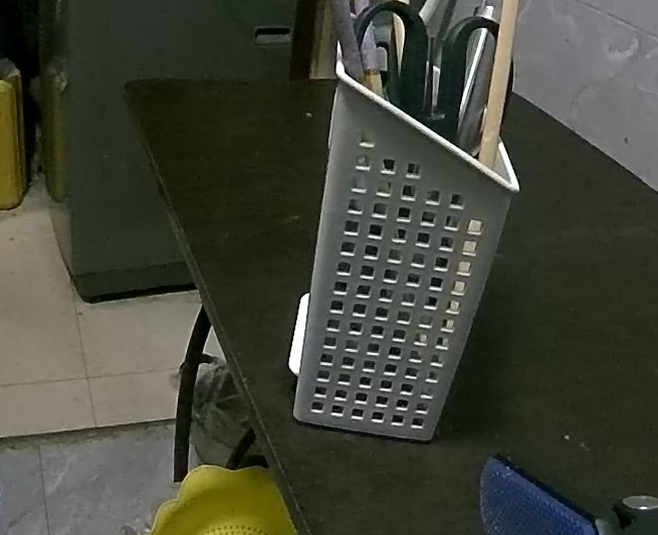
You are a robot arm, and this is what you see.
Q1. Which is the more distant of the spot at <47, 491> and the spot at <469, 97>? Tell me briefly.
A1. The spot at <47, 491> sits farther back.

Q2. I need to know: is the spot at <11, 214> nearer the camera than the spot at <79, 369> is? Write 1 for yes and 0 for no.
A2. 0

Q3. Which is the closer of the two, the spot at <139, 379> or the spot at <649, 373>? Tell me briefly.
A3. The spot at <649, 373>, I think.

